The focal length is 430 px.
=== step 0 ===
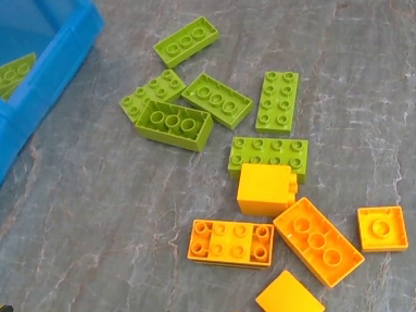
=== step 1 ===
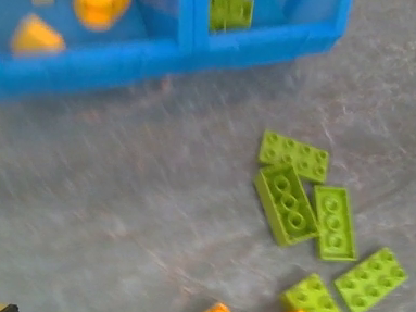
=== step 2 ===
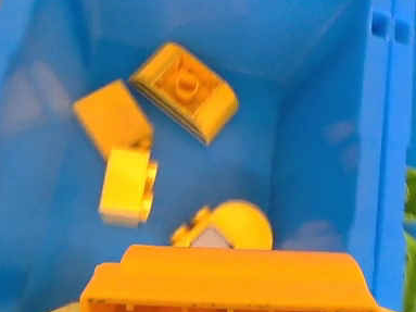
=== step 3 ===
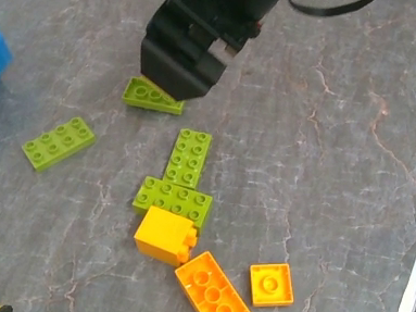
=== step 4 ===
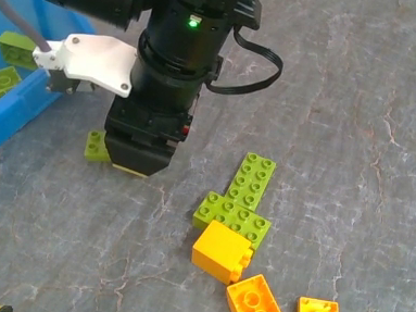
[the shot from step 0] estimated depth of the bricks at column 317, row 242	31.0 cm
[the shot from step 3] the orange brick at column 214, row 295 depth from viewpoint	32.9 cm
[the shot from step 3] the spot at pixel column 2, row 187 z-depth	40.4 cm
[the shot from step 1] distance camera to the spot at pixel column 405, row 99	46.0 cm
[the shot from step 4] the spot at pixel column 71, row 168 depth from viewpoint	42.5 cm
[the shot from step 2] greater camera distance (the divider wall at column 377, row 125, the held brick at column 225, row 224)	the held brick
